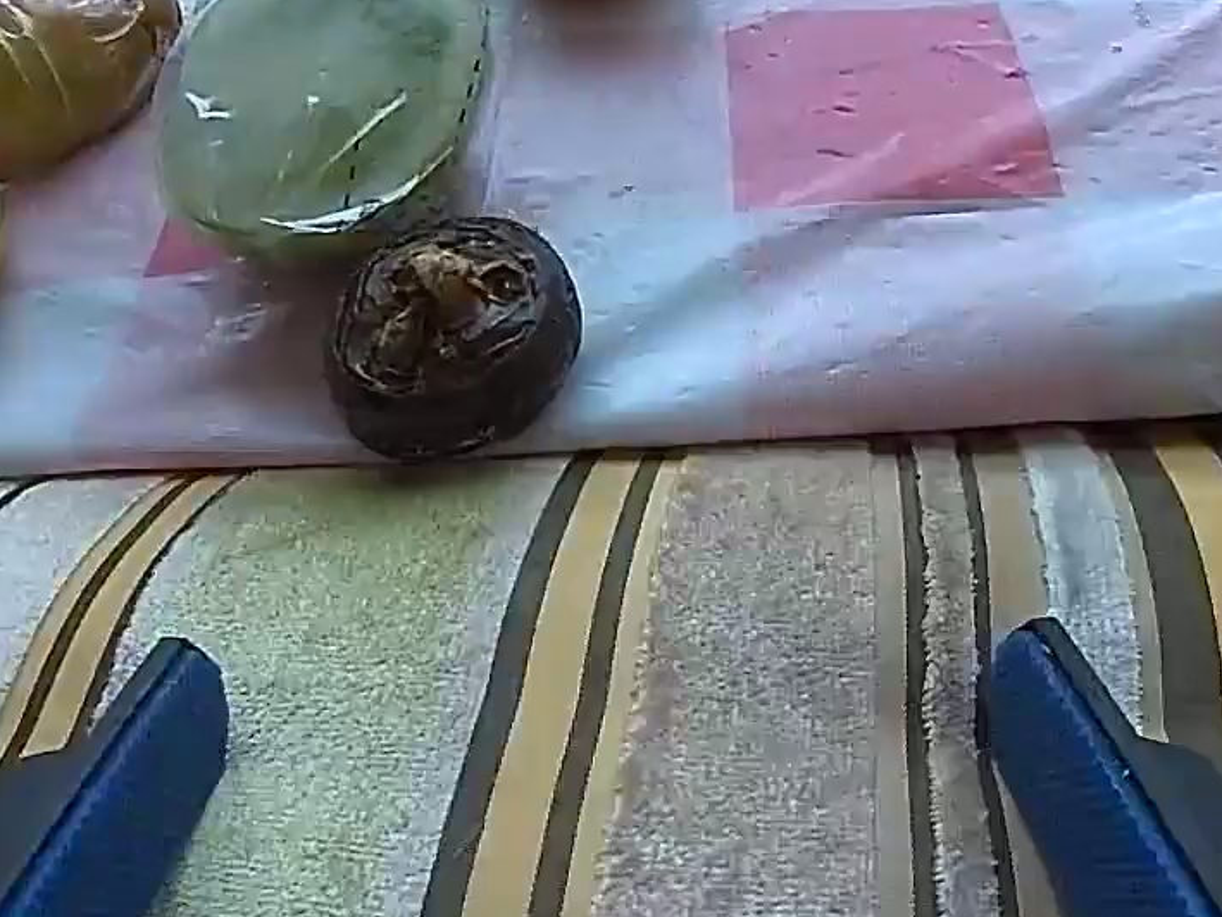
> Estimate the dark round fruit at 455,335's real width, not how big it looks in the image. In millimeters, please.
37 millimeters, roughly.
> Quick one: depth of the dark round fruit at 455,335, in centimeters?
Around 14.4 centimeters.
